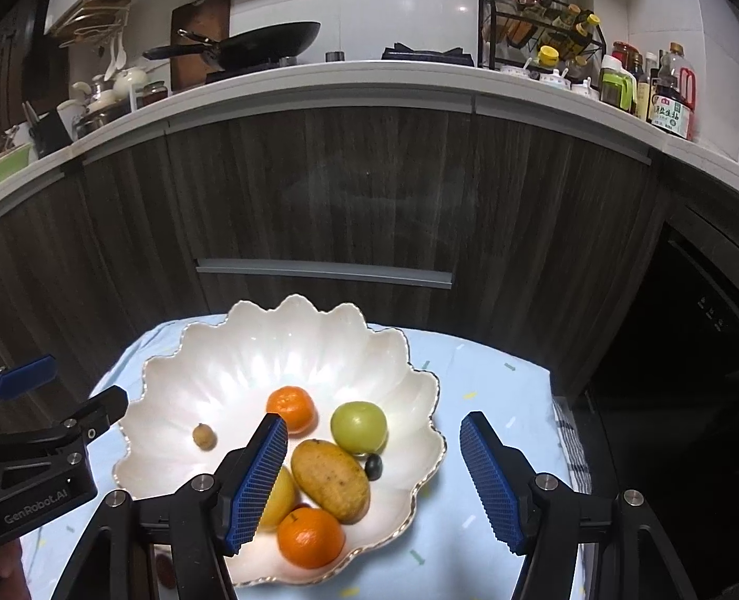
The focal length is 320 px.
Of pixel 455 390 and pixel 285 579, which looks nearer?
pixel 285 579

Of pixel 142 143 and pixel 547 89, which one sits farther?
pixel 142 143

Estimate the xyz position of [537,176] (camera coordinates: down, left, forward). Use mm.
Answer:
(-218, -283, 472)

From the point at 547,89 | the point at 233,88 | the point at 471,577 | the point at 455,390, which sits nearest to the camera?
the point at 471,577

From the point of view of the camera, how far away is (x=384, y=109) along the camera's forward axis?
46.0 centimetres

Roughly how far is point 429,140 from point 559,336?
51.1 cm

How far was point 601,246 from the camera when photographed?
0.511 meters

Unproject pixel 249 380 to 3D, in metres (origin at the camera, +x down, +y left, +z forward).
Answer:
(0.085, 0.130, 0.327)

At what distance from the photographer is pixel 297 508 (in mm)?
203

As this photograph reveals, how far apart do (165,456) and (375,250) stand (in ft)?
1.622

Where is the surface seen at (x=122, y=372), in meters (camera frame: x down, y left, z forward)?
(0.085, 0.326, 0.328)

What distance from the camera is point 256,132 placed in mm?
504

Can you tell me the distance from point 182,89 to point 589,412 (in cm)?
166.7

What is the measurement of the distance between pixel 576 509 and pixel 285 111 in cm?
60.0

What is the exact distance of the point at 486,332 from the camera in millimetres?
682

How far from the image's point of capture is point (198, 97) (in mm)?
445

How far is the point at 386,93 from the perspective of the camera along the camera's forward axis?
0.442 m

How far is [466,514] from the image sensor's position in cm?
21.6

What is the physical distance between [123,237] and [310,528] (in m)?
0.860

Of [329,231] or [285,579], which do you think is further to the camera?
[329,231]

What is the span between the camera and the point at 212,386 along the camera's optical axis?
1.008 feet

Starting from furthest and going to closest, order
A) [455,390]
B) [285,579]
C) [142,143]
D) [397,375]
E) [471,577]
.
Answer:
[142,143] → [455,390] → [397,375] → [471,577] → [285,579]

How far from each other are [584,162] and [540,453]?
477 millimetres
